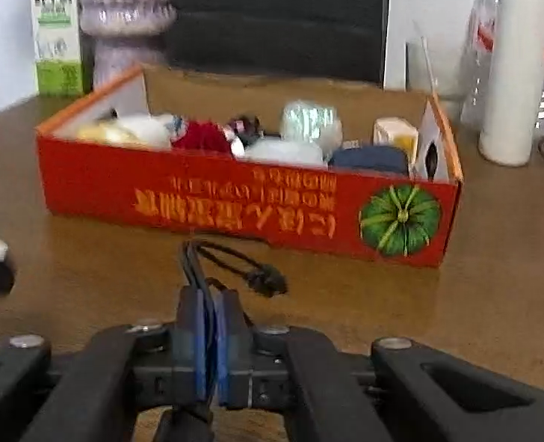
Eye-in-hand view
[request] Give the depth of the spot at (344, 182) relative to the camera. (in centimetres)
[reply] 37.9 cm
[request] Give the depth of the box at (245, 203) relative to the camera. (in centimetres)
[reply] 40.2 cm
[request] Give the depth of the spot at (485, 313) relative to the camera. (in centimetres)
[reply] 35.7 cm
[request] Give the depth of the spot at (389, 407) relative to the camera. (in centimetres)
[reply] 8.7 cm
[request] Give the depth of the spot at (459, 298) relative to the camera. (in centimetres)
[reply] 37.0 cm
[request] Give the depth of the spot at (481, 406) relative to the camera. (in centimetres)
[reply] 7.9 cm
